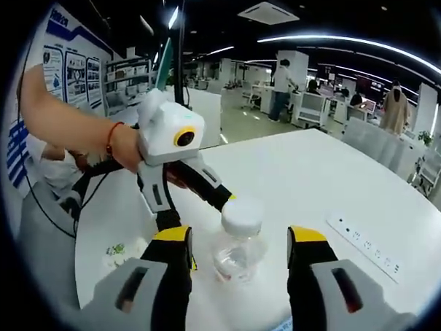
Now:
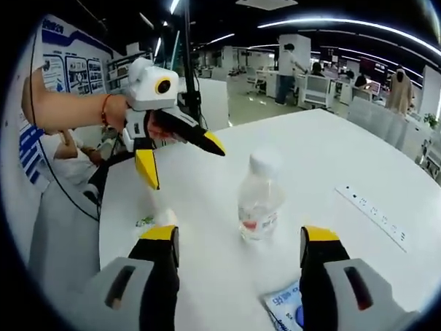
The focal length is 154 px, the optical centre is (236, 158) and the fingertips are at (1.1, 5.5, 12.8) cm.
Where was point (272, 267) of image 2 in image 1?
[253, 310]
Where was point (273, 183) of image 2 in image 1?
[253, 240]
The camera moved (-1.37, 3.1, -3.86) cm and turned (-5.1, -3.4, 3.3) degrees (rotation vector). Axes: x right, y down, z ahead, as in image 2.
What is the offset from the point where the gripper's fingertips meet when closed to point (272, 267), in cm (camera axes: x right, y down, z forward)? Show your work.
In image 1: (253, 310)
Lens distortion: too large to triangulate
Depth ≈ 19.9 cm
Right of the camera ≈ 5.9 cm
Down from the camera ≈ 17.5 cm
From the fingertips = (right, down, depth) - fingertips = (5.9, 17.5, 19.9) - (1.1, 5.5, 12.8) = (4.8, 12.0, 7.1) cm
Would the fingertips close on that exact spot? no
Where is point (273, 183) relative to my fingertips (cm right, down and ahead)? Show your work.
In image 1: (253, 240)
Lens distortion: too large to triangulate
Depth ≈ 15.9 cm
Right of the camera = (x - centre x) * depth / focal length = (273 - 236) * 15.9 / 154 = 3.8 cm
Down from the camera = (y - centre y) * depth / focal length = (183 - 158) * 15.9 / 154 = 2.6 cm
From the fingertips = (right, down, depth) - fingertips = (3.8, 2.6, 15.9) - (1.1, 5.5, 12.8) = (2.7, -2.9, 3.1) cm
Would the fingertips close on that exact spot? no
